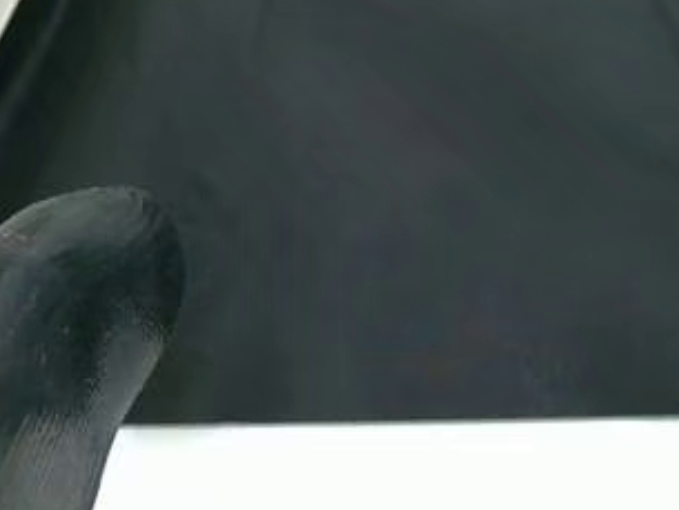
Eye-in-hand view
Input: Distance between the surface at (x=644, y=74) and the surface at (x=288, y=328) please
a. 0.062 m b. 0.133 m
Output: b
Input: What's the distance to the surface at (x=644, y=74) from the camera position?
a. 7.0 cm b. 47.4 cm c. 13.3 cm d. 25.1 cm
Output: d
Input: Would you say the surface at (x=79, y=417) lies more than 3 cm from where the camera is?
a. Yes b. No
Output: a
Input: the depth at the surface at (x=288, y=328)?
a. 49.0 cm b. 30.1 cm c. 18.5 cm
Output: c
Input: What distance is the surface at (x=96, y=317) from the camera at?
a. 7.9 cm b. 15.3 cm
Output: a
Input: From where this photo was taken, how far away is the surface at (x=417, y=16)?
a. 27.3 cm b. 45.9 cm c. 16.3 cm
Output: a
